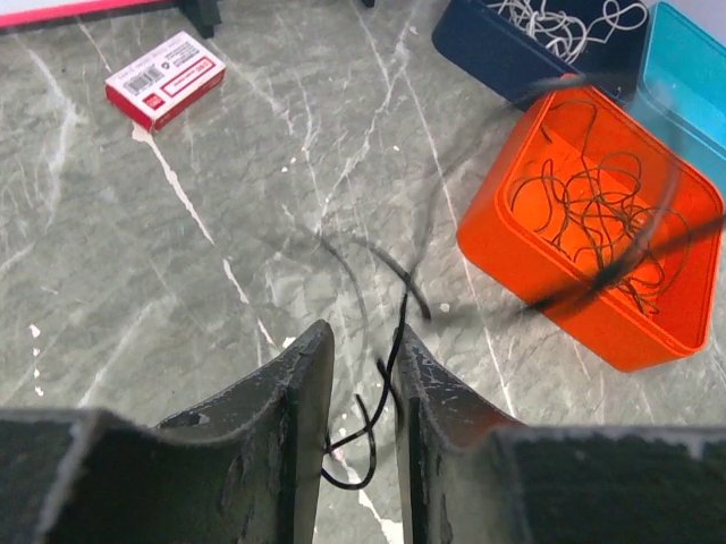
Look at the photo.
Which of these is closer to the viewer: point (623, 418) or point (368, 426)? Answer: Point (368, 426).
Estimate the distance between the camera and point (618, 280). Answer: About 39.9 centimetres.
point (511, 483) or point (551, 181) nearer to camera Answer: Point (511, 483).
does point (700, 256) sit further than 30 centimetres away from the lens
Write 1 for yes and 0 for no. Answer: 1
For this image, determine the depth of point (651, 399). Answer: About 36.9 centimetres.
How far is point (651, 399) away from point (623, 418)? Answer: About 3.7 centimetres.
